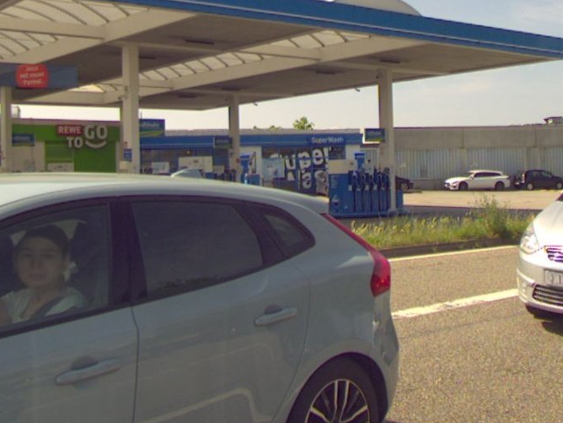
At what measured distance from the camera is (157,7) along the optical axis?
17.8 meters

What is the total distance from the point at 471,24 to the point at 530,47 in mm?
3072

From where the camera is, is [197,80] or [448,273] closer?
[448,273]

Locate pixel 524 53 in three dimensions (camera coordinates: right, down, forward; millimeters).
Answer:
(8051, -5043, 28054)

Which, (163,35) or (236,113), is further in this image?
(236,113)

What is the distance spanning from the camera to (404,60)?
28.6 m

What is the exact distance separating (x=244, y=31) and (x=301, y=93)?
16.3 meters

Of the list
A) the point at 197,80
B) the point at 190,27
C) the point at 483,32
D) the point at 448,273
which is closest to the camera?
the point at 448,273

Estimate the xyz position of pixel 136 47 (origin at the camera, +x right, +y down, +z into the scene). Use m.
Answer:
(-3.98, -4.33, 22.64)

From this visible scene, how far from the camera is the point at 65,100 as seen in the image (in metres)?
37.3

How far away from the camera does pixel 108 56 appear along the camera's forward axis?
25.1 metres

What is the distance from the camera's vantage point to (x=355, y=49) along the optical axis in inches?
1032

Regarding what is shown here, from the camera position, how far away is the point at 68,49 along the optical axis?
23.7 metres

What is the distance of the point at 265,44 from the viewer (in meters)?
25.8

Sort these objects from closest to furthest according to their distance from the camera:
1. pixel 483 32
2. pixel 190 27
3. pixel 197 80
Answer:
pixel 190 27 < pixel 483 32 < pixel 197 80

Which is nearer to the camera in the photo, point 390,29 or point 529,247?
point 529,247

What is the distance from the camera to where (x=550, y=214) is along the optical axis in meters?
7.56

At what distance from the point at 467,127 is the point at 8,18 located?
4738cm

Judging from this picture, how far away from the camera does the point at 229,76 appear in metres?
31.1

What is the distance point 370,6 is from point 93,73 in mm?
11020

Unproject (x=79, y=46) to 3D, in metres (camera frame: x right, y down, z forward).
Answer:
(-5.75, -4.49, 23.20)

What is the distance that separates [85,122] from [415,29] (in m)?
20.3

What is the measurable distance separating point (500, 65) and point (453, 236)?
18.0 meters
